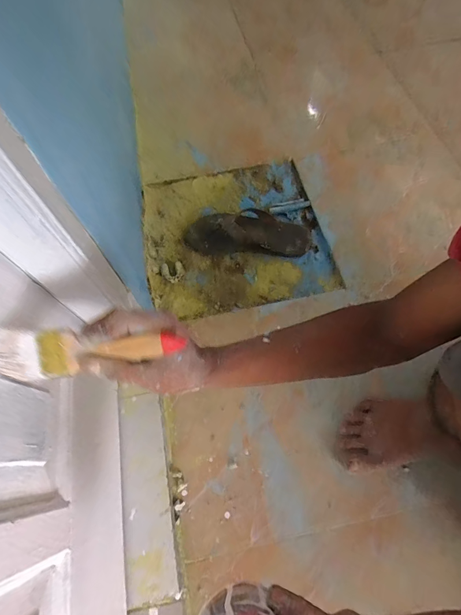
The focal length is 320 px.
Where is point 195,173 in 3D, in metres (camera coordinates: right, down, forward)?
(-0.094, -0.361, 0.869)

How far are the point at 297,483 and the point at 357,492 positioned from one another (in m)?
0.098

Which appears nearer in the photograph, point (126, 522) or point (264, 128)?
point (126, 522)

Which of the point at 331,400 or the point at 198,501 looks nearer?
the point at 198,501

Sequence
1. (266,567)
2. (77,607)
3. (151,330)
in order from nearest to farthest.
(151,330), (77,607), (266,567)

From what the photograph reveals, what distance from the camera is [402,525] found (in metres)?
0.509

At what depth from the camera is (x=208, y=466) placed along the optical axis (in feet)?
1.814

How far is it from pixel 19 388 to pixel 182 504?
0.339 metres

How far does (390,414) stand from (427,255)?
378mm

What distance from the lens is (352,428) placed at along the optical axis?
0.554 m

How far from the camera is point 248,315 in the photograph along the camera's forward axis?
0.670m

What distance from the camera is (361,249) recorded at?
72.3 cm

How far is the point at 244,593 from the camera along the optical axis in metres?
0.299

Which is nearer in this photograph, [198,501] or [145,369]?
[145,369]

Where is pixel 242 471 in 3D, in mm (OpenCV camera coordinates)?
(20, 279, 550)

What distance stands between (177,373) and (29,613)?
0.800 feet

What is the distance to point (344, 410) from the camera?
583mm

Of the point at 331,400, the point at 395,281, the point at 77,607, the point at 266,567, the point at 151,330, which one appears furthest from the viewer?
the point at 395,281

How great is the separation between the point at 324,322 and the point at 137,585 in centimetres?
46.7

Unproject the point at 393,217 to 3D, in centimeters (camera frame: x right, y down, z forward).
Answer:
(37.1, -20.5, 73.7)

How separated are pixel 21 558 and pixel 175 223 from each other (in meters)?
0.666

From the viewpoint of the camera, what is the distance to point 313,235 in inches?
29.93

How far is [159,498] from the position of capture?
519 millimetres
